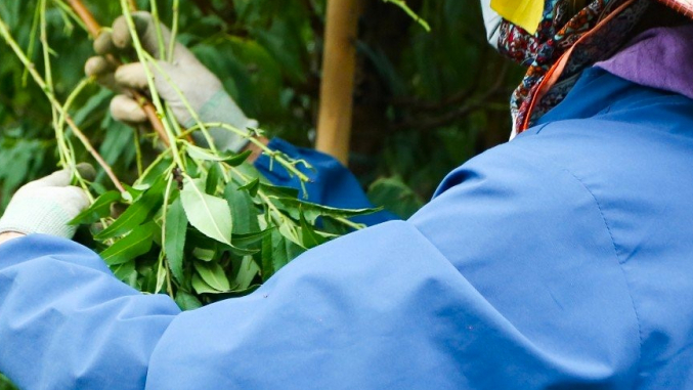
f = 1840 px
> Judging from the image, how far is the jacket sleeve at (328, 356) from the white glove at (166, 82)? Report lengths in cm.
About 40.4 cm.
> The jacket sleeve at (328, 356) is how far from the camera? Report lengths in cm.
About 97.8 cm.
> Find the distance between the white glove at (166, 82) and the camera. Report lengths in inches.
About 53.1 in.
